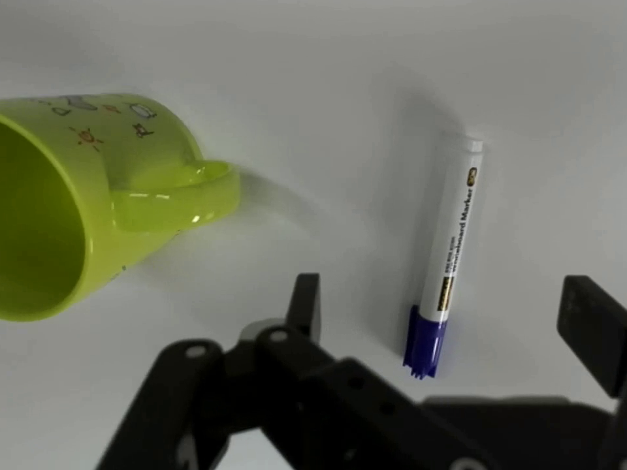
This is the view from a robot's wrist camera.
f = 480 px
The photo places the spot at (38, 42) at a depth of 270 mm.
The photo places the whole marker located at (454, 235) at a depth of 242 mm.
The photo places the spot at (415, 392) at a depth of 285 mm.
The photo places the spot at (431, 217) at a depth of 247 mm.
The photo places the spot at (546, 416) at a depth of 89 mm.
